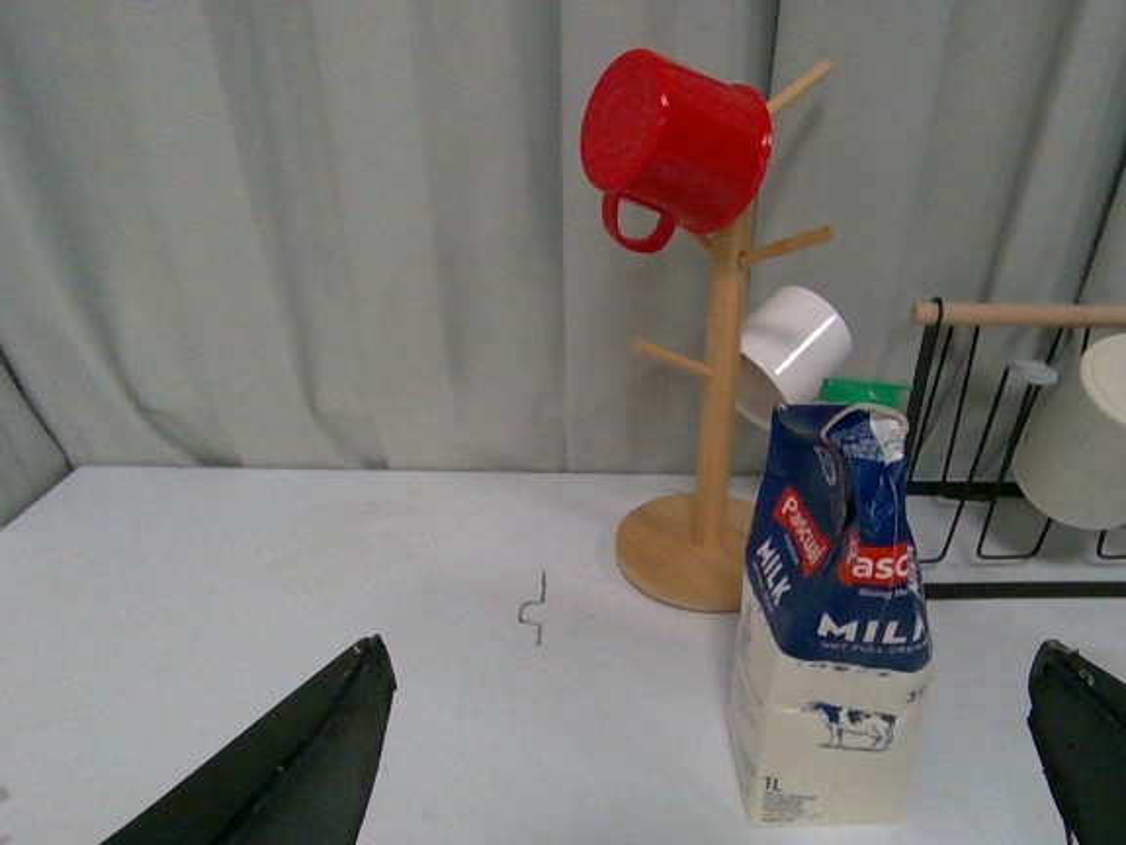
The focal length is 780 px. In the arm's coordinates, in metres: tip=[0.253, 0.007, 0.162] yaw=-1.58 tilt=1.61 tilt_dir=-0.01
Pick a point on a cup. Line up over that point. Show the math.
Cup: at (675, 137)
Spot straight below the gripper: below the image
Offset right in the image ≈ 0.012 m
Offset up in the image ≈ 0.299 m
Image right, in the arm's axes = (cos(yaw), sin(yaw)) = (cos(-1.58), sin(-1.58)) = (-0.009, -1.000)
Image up, in the arm's axes = (-sin(yaw), cos(yaw)) = (1.000, -0.009)
Move = offset right · image right + offset up · image up = 0.012 · (-0.009, -1.000) + 0.299 · (1.000, -0.009) = (0.299, -0.015) m
Target = tip + move = (0.253, 0.007) + (0.299, -0.015) = (0.552, -0.008) m
Length of the move = √(0.299² + (-0.015)²) = 0.299 m
Already lined up (within 0.02 m)? 0.299 ≥ 0.02, so no
